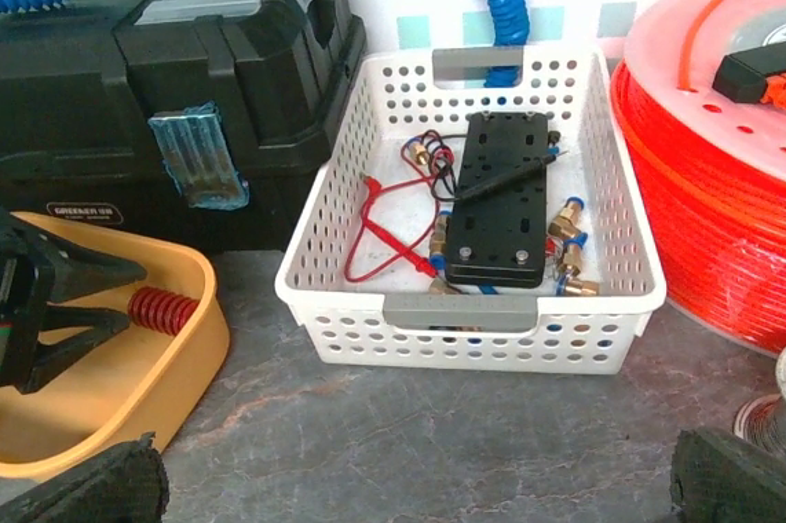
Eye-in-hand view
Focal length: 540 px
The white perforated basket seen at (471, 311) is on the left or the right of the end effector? right
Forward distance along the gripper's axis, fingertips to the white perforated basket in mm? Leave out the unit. 165
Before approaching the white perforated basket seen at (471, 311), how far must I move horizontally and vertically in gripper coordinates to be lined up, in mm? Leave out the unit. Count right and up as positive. [33, -65]
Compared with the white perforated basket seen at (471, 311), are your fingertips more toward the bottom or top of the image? bottom
